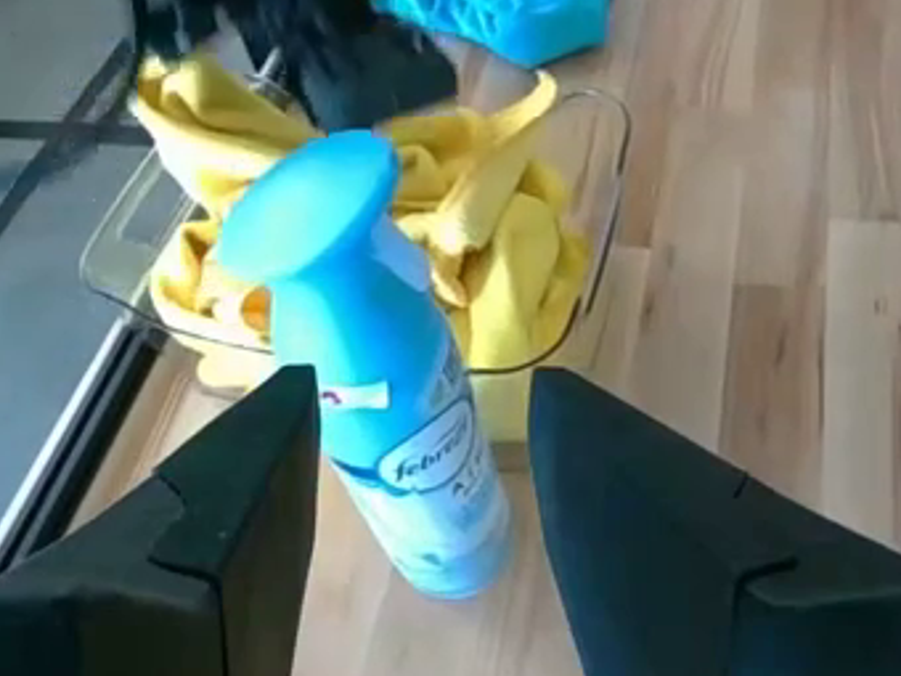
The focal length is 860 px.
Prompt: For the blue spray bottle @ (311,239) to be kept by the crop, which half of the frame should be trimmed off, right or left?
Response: right

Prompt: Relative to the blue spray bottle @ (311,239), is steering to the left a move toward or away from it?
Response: toward

